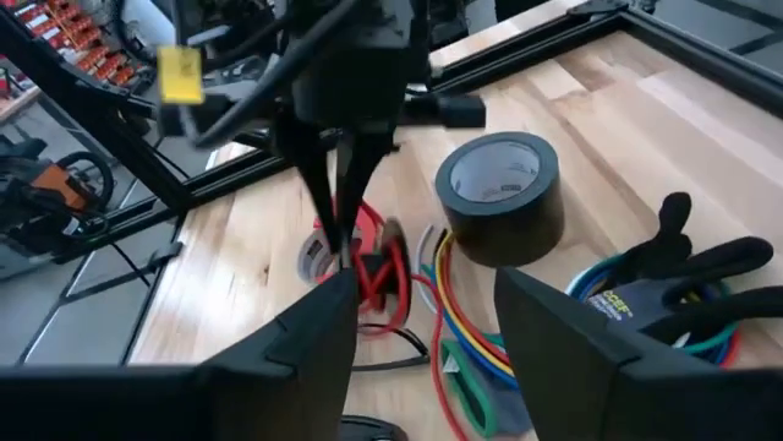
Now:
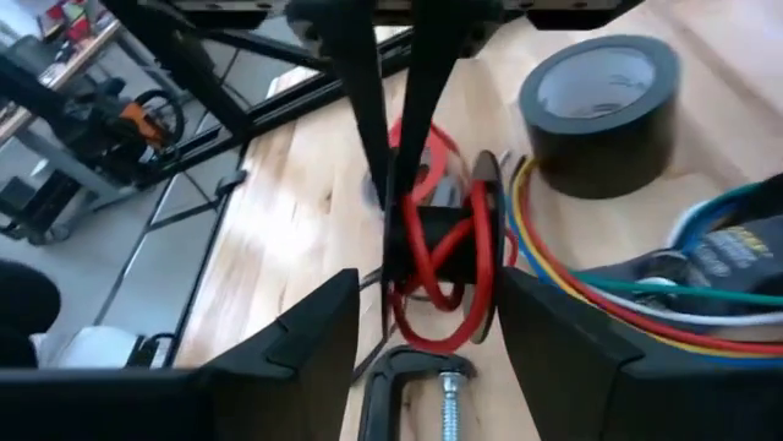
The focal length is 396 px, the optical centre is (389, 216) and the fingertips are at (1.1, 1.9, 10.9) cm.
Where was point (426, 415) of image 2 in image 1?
out of view
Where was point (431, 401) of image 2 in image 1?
out of view
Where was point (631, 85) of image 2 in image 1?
[526, 171]
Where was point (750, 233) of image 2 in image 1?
[617, 296]
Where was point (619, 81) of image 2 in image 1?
[516, 167]
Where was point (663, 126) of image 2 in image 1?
[552, 206]
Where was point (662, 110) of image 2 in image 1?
[548, 195]
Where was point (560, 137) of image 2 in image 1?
[471, 218]
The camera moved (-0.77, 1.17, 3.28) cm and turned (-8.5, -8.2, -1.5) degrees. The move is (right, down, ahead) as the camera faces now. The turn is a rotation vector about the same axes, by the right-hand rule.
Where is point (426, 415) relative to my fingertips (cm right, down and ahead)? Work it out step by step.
Same point in image 1: out of view, so can't triangulate
Estimated depth ~ 27.2 cm
Right of the camera = (x - centre x) * depth / focal length = (426 - 389) * 27.2 / 396 = 2.5 cm
Down from the camera = (y - centre y) * depth / focal length = (415 - 216) * 27.2 / 396 = 13.7 cm
Offset = (right, down, depth) - fingertips = (2.5, 13.7, 27.2) - (1.1, 1.9, 10.9) = (1.4, 11.8, 16.3) cm
Between the fingers? no
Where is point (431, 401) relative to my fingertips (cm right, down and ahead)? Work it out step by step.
Same point in image 1: out of view, so can't triangulate
Estimated depth ~ 27.7 cm
Right of the camera = (x - centre x) * depth / focal length = (431 - 389) * 27.7 / 396 = 2.9 cm
Down from the camera = (y - centre y) * depth / focal length = (401 - 216) * 27.7 / 396 = 12.9 cm
Offset = (right, down, depth) - fingertips = (2.9, 12.9, 27.7) - (1.1, 1.9, 10.9) = (1.8, 11.0, 16.8) cm
Between the fingers? no
